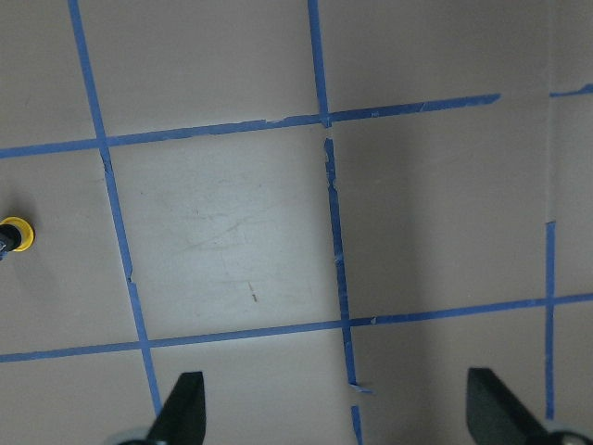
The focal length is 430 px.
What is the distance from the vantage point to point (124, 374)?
20.45 inches

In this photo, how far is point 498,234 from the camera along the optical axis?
479mm

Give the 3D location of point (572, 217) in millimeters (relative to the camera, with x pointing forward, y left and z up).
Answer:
(475, -302, 8)

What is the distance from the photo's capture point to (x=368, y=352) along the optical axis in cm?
51.4

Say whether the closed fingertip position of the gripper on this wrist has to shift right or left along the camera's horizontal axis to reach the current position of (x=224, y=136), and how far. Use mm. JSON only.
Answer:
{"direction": "left", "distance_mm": 91}

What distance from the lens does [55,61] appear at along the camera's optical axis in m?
0.43

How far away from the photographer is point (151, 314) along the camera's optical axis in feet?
1.64

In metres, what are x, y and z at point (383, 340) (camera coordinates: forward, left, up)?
(0.510, -0.100, -0.138)

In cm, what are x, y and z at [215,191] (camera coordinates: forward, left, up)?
(46.6, 9.1, 3.6)

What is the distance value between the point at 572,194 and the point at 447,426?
0.32m

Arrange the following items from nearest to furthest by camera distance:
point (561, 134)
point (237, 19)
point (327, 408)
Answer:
point (237, 19)
point (561, 134)
point (327, 408)

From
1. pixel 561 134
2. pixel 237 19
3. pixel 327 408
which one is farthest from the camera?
pixel 327 408

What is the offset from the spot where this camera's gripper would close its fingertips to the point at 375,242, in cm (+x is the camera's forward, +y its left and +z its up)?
(32.1, -7.3, 3.7)

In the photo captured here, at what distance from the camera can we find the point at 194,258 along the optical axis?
484 millimetres

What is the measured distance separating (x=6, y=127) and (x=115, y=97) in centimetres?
12.2

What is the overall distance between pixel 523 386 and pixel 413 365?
141 millimetres

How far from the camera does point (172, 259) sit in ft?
1.59

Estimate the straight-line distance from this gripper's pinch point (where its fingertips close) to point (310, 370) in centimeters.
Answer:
37.8

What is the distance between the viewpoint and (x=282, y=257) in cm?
48.4

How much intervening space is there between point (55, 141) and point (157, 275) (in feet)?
0.58

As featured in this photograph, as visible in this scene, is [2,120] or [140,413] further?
[140,413]

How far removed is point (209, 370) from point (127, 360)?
0.10 meters

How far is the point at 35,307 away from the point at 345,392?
38.0cm

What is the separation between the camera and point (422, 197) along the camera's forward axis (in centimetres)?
46.8

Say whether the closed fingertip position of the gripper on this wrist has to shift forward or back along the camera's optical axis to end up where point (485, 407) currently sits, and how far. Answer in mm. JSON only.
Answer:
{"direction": "back", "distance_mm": 31}

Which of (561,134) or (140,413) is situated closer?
(561,134)

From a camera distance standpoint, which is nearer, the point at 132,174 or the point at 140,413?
the point at 132,174
